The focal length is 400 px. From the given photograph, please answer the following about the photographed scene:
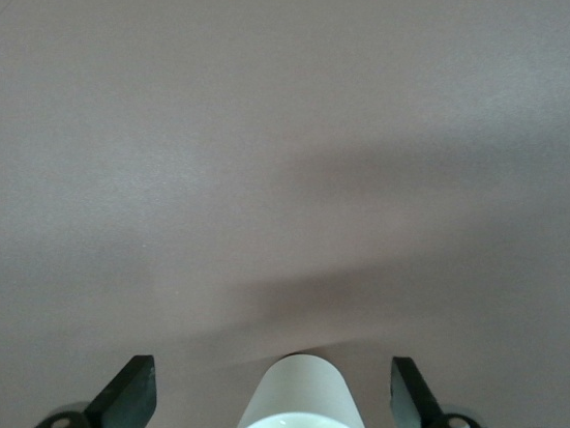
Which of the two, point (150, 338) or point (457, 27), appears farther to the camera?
point (150, 338)

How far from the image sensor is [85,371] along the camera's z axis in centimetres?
26.4

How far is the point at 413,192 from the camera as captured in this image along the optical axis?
0.246 m

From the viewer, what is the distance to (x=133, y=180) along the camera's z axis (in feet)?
0.822

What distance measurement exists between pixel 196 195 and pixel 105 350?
12.0 cm

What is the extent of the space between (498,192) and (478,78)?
2.76 inches

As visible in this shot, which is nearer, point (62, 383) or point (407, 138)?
point (407, 138)

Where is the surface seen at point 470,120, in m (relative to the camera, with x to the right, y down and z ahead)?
(0.112, -0.056, 0.241)

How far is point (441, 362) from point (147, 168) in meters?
0.225

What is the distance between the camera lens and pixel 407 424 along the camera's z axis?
0.402ft

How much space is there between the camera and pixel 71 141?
0.250 meters

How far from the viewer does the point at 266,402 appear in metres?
0.195

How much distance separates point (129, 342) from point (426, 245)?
7.92 inches

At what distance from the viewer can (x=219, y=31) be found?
24.0cm

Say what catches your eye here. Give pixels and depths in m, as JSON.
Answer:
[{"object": "cup", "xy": [301, 414], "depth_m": 0.175}]

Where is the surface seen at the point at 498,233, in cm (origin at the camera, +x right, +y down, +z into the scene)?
(13.4, 1.2, 24.6)

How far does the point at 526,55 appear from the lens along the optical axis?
9.29 inches
